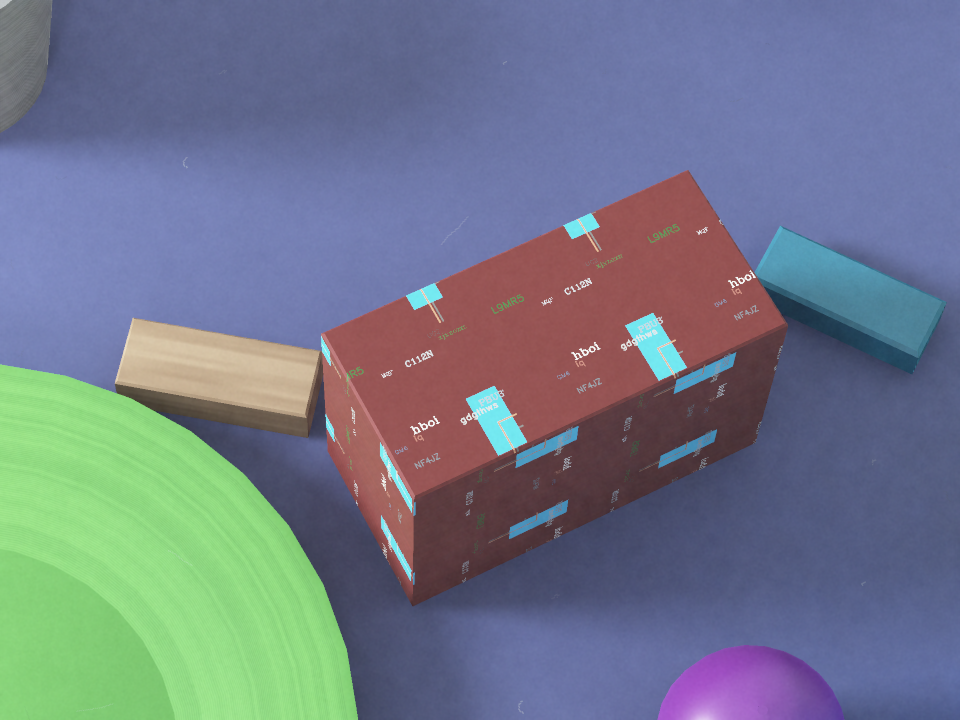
Q: Quick one: depth of the box at (549, 384)? Write numbers in words.
A: Seven hundred seventy-six millimetres
Q: Quick one: depth of the block at (849, 299)? Write numbers in words.
A: Eight hundred seventy millimetres
Q: Quick one: depth of the spot at (296, 573)? Write numbers in words.
A: Eight hundred fourteen millimetres
